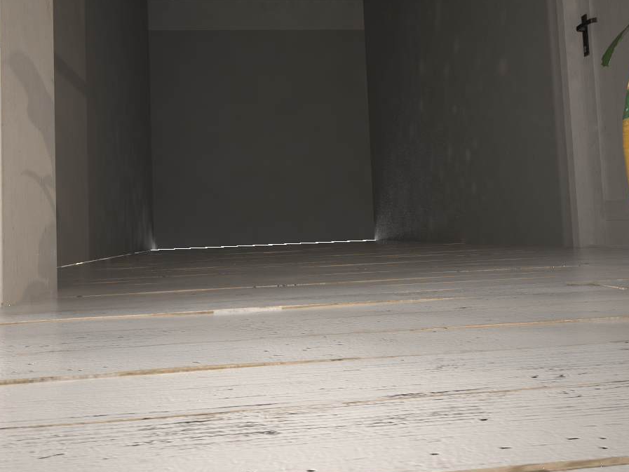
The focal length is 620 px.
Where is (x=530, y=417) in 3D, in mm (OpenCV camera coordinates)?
(150, 126, 444)

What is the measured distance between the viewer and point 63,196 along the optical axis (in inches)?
136

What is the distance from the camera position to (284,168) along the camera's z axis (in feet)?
24.5

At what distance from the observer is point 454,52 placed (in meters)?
4.60

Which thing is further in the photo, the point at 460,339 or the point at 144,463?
the point at 460,339

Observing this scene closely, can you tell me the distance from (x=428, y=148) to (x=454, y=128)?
2.14 ft

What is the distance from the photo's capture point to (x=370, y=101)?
743cm

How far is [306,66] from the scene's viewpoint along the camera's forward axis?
7.51 meters

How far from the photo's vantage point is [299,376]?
0.60 metres

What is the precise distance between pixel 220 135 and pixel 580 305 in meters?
6.70

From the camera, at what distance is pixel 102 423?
473mm

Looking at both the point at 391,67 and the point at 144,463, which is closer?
the point at 144,463

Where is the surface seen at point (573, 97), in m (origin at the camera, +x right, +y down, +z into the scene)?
(1.33, -0.71, 3.16)

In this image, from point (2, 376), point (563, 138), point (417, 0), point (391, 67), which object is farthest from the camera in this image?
point (391, 67)

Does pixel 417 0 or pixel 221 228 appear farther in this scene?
pixel 221 228

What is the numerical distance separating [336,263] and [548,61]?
1.70 meters

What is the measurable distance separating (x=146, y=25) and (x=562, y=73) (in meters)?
5.35

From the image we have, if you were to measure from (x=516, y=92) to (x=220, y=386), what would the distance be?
3469 millimetres

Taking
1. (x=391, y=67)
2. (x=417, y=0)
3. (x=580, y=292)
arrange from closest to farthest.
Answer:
(x=580, y=292)
(x=417, y=0)
(x=391, y=67)

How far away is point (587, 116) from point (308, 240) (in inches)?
184

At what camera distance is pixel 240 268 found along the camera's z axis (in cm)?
246

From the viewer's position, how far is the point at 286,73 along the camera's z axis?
24.5ft

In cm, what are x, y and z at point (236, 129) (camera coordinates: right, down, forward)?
(-94, -128, 740)
